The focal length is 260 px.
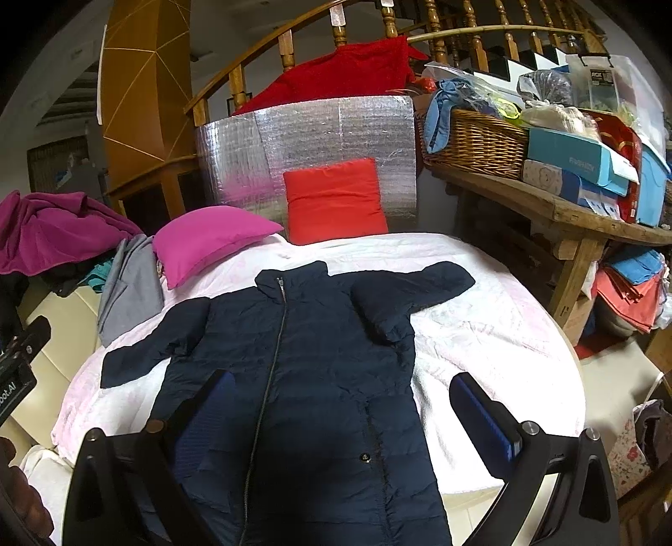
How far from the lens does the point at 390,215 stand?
1.19 metres

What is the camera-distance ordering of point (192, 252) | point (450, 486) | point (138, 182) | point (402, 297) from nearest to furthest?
point (450, 486), point (402, 297), point (192, 252), point (138, 182)

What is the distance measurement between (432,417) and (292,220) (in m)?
0.89

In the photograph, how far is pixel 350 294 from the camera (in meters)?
0.57

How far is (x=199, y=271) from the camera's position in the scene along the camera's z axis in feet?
2.25

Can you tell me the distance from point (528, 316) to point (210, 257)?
85.7cm

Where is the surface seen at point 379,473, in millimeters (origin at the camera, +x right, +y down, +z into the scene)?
(48, 216, 255)

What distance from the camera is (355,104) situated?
89.3 cm

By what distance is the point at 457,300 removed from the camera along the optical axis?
1.817ft

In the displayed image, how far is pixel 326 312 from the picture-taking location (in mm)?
539

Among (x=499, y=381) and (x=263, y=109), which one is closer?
(x=499, y=381)

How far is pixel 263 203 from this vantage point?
1.14 meters

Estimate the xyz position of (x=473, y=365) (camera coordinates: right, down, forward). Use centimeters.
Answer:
(23.4, 12.3, 39.6)

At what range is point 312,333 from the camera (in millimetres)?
491

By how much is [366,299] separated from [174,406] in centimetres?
42.0

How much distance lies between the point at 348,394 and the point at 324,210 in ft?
2.63

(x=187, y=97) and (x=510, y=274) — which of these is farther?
(x=187, y=97)

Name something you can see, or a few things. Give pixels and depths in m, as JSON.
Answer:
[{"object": "long navy padded coat", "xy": [311, 370], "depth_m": 0.409}, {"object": "wooden bench", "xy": [546, 206], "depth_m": 0.408}, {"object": "magenta pillow", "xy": [210, 235], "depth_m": 0.680}, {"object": "silver foil panel", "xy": [311, 139], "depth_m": 0.988}, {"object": "white blanket", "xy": [483, 332], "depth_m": 0.458}, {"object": "shoulder", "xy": [403, 290], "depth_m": 0.521}]
